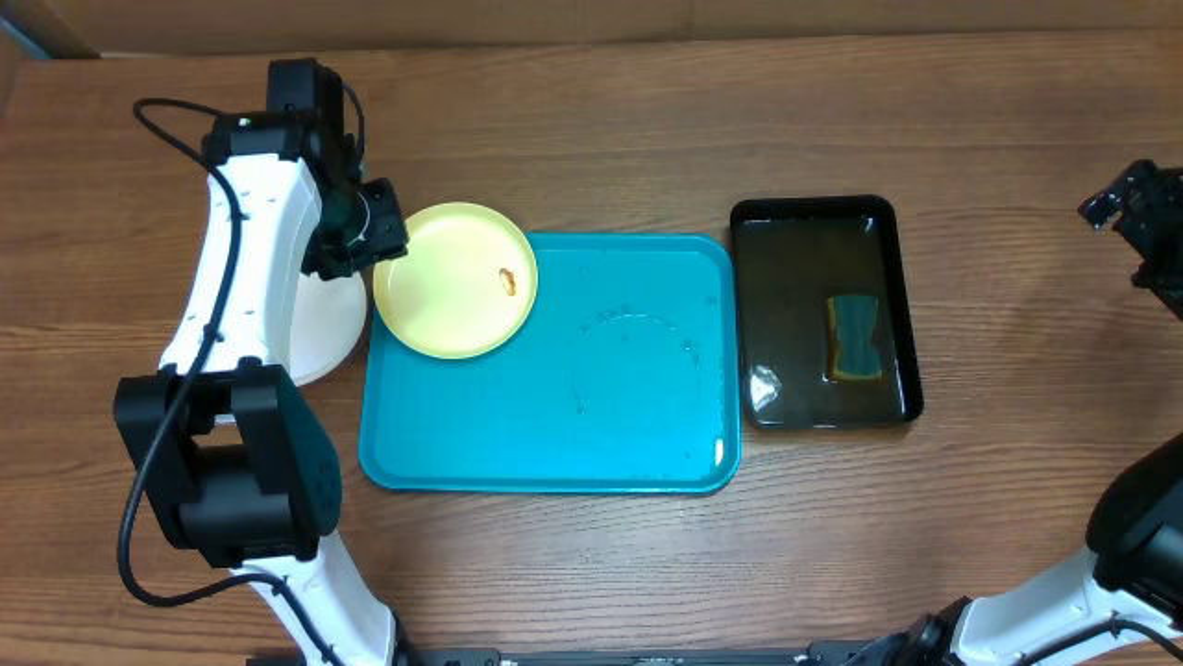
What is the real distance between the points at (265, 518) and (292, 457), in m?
0.049
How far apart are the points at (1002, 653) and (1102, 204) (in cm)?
39.7
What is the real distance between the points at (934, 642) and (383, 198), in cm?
61.2
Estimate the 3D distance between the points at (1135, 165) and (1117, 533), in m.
0.398
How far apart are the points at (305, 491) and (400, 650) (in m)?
0.276
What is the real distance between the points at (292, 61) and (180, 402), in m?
0.313
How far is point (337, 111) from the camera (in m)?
0.699
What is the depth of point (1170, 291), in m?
0.731
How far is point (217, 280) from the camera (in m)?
0.512
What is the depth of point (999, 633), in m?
0.620
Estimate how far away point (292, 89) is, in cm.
66.6
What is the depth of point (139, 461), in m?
0.471
